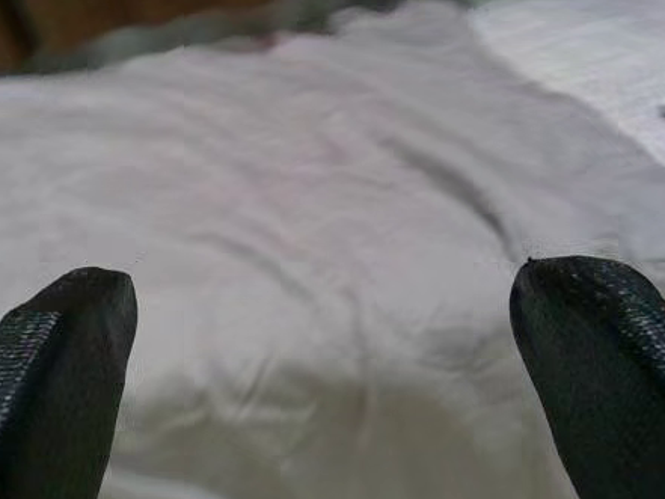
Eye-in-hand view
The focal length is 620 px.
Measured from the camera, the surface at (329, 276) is 592 mm away.
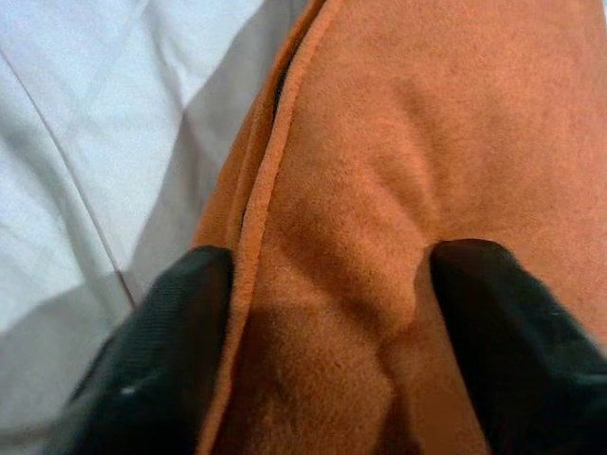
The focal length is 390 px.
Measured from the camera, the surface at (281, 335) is 81 mm away.
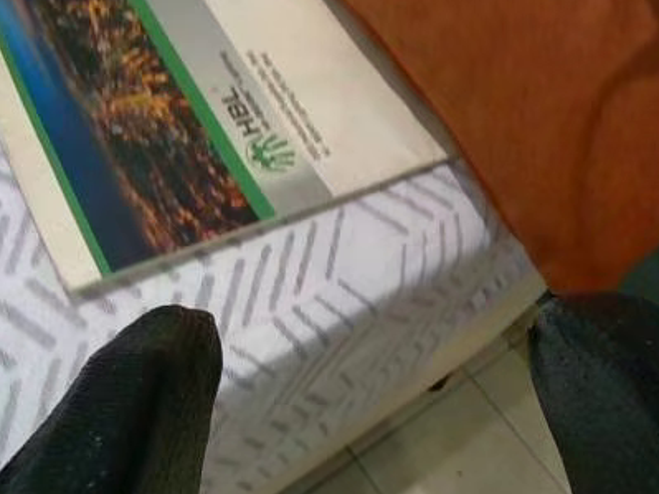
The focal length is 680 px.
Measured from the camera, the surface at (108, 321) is 291 mm away.
